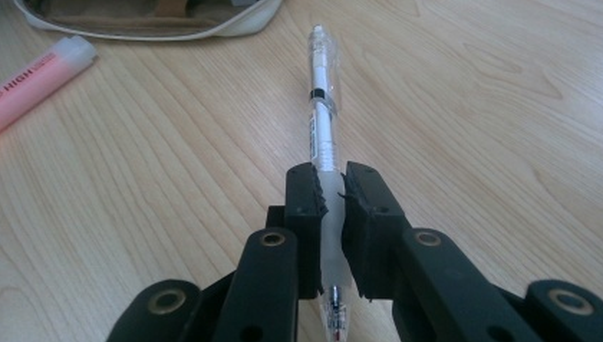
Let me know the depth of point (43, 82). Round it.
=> 8 inches.
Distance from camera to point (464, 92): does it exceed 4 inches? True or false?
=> True.
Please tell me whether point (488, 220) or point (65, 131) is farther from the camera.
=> Point (65, 131).
